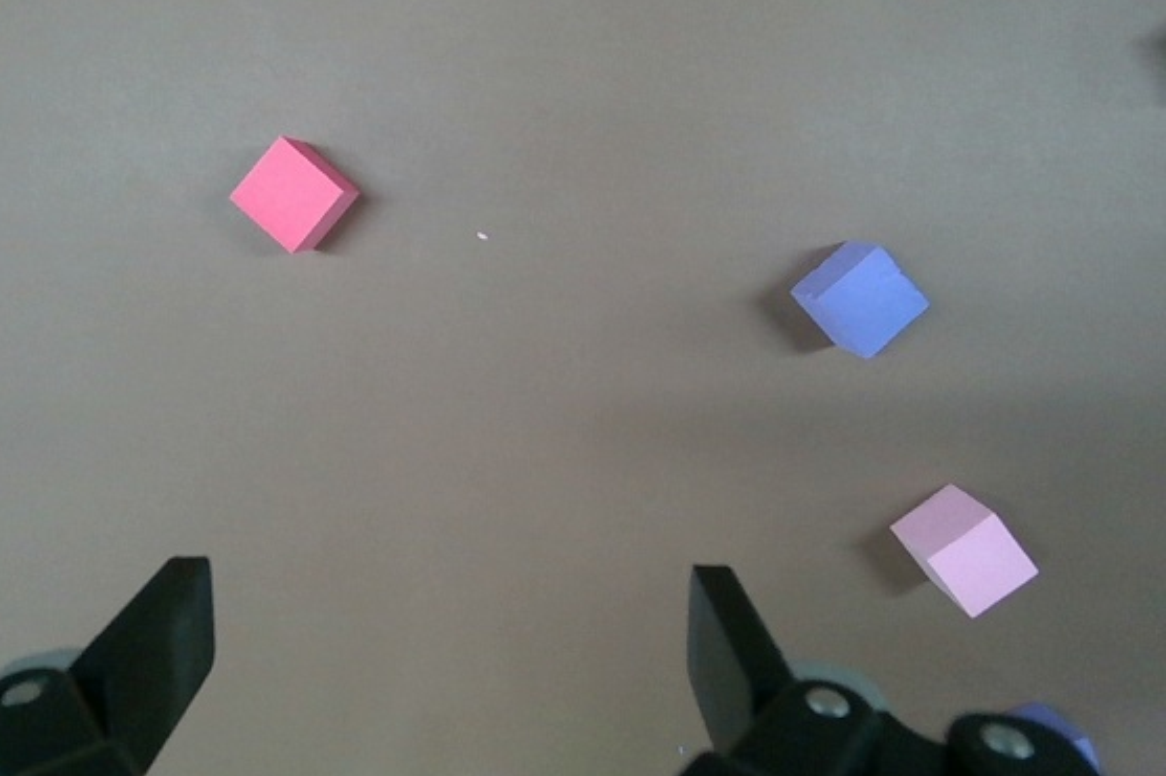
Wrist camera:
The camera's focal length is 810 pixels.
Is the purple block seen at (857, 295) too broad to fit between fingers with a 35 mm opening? yep
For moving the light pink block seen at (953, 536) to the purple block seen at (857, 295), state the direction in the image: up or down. up
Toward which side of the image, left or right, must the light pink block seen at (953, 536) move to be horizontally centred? left
